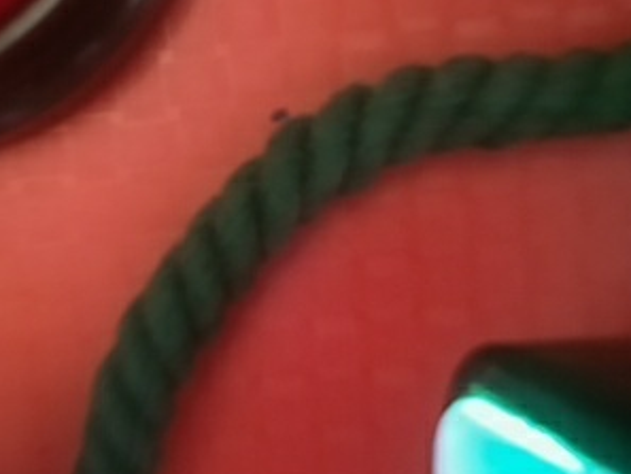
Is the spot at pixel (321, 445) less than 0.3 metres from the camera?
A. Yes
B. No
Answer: A
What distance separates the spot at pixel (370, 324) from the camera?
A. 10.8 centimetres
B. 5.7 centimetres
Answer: A
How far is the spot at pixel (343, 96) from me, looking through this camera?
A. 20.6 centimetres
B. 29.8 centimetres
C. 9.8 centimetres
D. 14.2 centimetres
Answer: C
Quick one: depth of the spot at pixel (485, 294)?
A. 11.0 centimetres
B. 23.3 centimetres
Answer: A
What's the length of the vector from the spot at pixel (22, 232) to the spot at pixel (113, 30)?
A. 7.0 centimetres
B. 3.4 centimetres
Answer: B
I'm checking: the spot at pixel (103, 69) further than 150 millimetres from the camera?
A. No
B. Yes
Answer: A
